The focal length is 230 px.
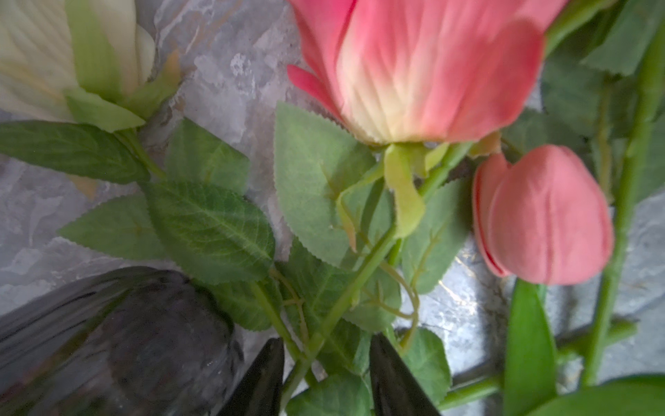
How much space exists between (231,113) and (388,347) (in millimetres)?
116

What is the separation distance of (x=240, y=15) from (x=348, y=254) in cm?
11.1

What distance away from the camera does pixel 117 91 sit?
9.7 cm

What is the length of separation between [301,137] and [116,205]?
9.8cm

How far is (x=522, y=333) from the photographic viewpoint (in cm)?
9.1

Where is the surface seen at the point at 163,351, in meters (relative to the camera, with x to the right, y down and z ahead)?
(-0.058, 0.047, 0.083)

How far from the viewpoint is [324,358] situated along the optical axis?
105 mm

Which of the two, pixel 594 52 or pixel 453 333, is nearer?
pixel 594 52

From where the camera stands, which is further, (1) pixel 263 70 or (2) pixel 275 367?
(1) pixel 263 70

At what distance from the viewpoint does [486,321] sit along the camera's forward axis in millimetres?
108

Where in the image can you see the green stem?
(360, 277)

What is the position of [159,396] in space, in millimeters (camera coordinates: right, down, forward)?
(-55, 56, 76)

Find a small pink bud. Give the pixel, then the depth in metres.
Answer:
(543, 216), 0.069 metres

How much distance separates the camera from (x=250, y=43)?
10.7cm

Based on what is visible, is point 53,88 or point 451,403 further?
point 451,403

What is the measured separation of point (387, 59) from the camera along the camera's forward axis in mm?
54

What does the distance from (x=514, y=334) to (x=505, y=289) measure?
0.061ft

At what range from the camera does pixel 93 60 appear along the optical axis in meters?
0.089

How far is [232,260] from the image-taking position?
9.9 cm
